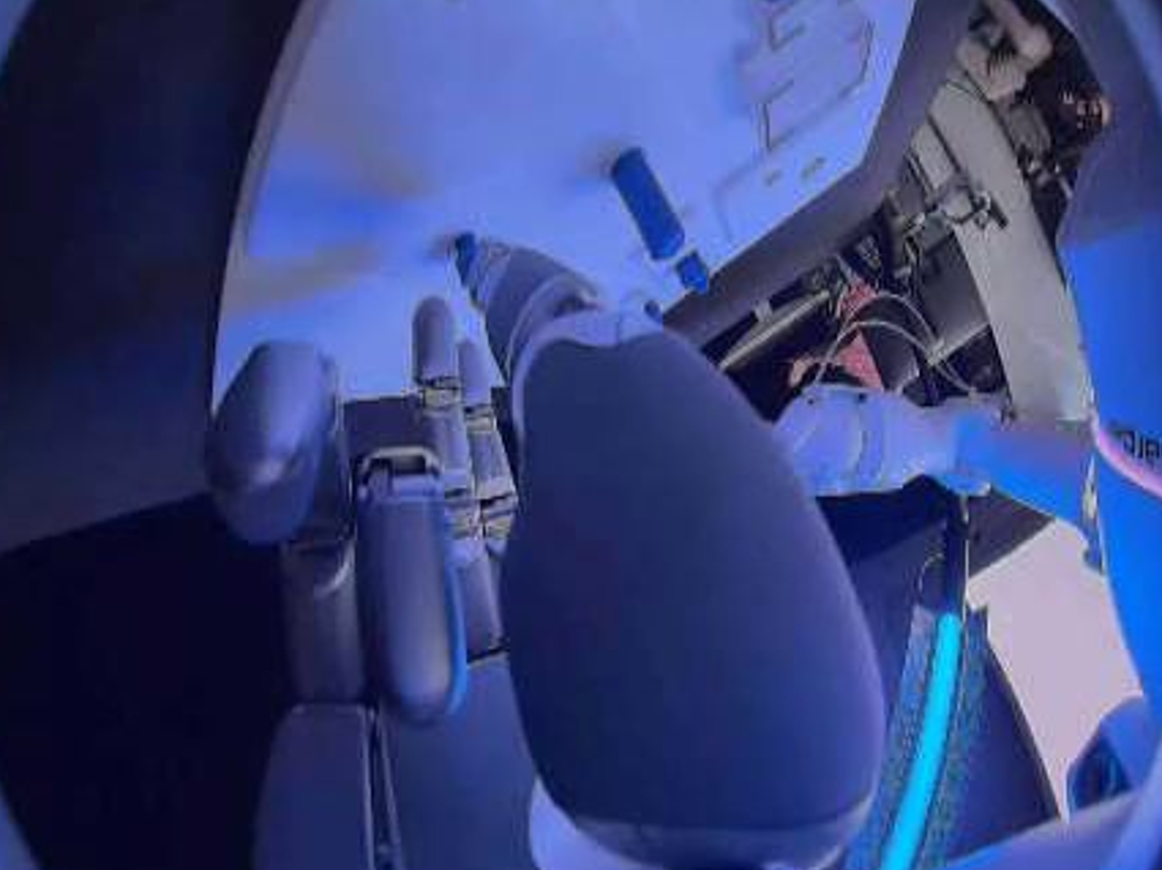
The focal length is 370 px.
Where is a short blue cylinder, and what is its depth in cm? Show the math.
Position in the image: (631, 173)
Endpoints: (622, 153), (673, 255)
Size in pixels = √((673 - 622)² + (255 - 153)²) = 114 px
Actual size ≈ 4.3 cm
Distance = focal length × actual size / size in pixels = 370 × 4.3 / 114 = 14.0 cm
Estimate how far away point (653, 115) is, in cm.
13.4
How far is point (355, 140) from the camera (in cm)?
8.3
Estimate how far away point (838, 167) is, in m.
0.255
